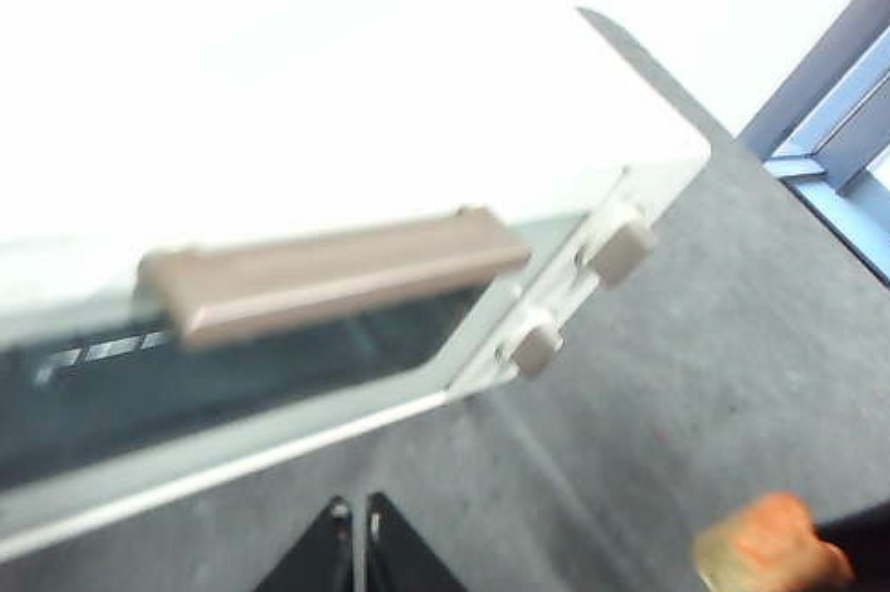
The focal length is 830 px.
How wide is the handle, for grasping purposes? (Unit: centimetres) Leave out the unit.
2.5

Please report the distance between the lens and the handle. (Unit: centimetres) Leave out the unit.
21.7

